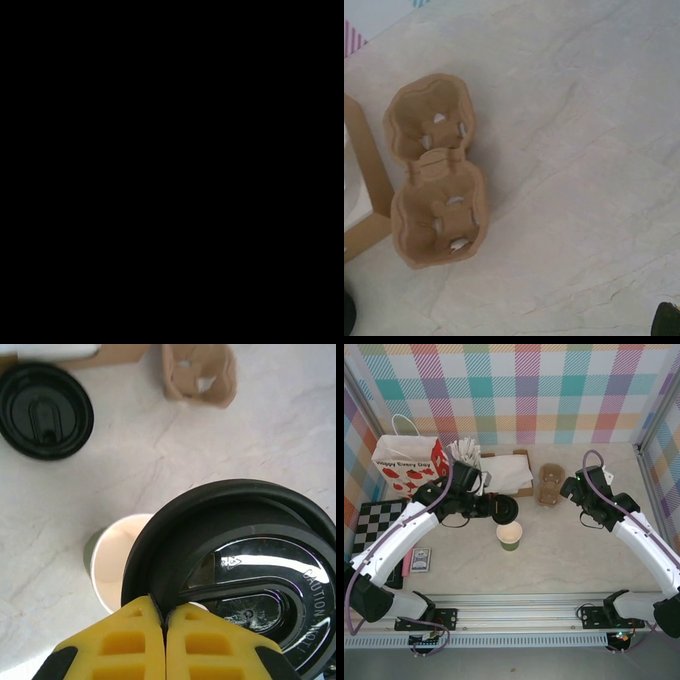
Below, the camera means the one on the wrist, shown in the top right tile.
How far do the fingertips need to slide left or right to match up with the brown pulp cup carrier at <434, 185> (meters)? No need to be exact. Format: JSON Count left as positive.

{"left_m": 0.06}

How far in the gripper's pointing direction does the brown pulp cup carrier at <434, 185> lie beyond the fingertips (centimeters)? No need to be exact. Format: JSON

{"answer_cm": 25}

